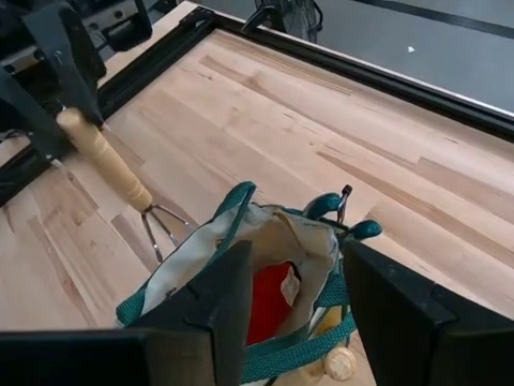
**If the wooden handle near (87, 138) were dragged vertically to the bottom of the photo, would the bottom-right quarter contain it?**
No

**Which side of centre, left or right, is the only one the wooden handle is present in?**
Left

